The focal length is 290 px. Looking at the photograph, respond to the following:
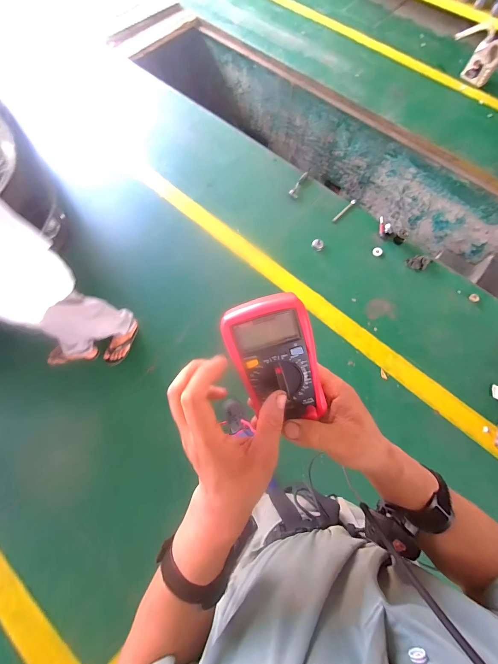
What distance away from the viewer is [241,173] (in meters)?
1.964

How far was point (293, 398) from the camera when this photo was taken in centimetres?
28.6

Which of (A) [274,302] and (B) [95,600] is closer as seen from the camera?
(A) [274,302]

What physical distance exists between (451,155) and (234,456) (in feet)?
8.795

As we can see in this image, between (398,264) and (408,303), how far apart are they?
26.3 centimetres

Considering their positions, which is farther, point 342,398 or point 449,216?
point 449,216

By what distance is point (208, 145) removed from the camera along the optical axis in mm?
2078

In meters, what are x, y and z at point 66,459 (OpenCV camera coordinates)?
(-0.911, 0.640, 1.457)

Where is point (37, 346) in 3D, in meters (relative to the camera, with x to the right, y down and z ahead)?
(-1.037, 0.070, 1.427)

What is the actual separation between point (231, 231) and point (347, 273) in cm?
76.4

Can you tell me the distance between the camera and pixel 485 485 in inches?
53.03

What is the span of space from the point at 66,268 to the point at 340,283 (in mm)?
1420

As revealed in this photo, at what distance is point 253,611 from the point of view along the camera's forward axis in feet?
0.984

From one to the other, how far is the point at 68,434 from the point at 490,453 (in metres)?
2.065

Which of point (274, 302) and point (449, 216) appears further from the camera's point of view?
point (449, 216)

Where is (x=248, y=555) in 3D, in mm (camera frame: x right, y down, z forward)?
(0, 347, 452)

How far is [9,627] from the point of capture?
1.127 meters

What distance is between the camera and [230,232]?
182.4 cm

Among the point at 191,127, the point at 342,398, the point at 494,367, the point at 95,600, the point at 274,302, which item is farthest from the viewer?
the point at 191,127

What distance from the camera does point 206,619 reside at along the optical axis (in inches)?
12.10

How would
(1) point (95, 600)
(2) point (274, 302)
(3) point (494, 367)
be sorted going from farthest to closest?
(3) point (494, 367) > (1) point (95, 600) > (2) point (274, 302)

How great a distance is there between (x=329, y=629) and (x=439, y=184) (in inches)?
108.43

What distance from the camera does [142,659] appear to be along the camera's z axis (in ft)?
0.908
